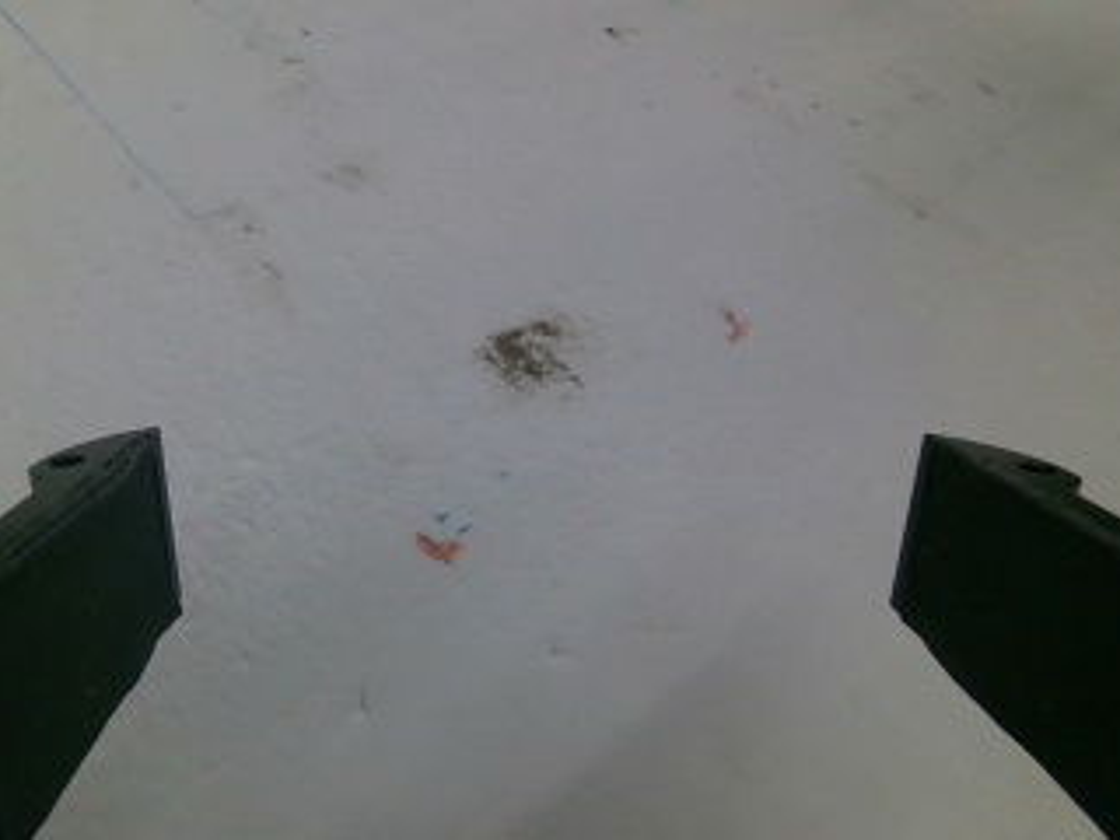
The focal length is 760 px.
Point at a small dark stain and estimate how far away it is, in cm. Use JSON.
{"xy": [523, 351], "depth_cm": 17.5}
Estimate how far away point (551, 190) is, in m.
0.211
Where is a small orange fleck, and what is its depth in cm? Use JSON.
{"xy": [439, 551], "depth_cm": 14.4}
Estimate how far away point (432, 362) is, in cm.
17.0
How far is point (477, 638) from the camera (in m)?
0.136
